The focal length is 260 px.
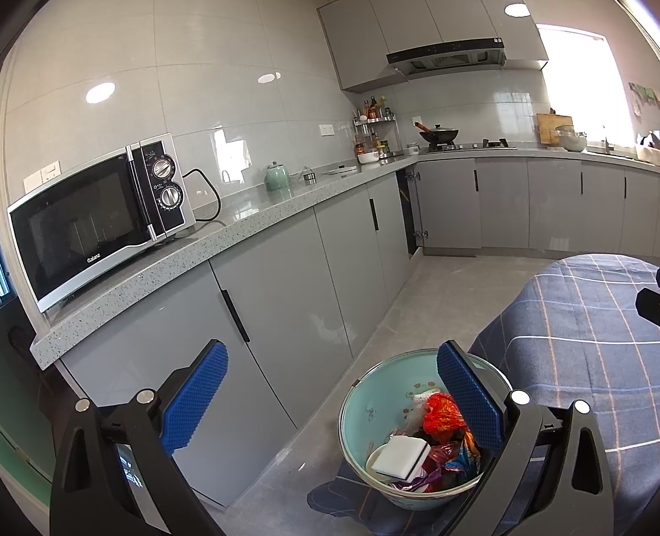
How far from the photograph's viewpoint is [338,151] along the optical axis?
6.242 ft

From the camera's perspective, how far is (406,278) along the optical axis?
1.600m

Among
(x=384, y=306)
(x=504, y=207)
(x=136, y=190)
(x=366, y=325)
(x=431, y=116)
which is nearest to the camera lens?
(x=136, y=190)

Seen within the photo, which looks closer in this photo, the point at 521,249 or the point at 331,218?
the point at 331,218

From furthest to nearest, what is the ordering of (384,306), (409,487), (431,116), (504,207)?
(431,116) → (504,207) → (384,306) → (409,487)

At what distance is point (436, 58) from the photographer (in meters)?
1.398

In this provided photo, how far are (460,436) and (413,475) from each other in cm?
10.4

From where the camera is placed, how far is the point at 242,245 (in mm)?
593

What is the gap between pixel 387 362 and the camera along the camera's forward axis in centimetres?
35.0

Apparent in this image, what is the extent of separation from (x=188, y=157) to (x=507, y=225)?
1977 mm

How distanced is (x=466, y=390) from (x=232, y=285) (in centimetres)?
56.6

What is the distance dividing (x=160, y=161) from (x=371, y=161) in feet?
4.846

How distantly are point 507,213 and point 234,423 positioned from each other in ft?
6.295

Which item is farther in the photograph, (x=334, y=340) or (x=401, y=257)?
(x=401, y=257)

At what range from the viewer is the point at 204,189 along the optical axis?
106.8cm

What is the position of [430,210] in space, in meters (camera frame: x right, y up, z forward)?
(0.739, 0.425, 1.794)

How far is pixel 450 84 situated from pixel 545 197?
1.247m

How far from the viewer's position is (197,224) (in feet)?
2.299

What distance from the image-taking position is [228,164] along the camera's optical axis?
1157 millimetres

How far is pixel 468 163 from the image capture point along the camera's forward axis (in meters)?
1.485

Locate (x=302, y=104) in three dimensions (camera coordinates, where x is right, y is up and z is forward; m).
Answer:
(-0.192, 1.125, 1.540)

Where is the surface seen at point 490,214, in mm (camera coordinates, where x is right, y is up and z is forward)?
(1123, 380, 1560)

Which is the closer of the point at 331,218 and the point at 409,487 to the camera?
the point at 409,487
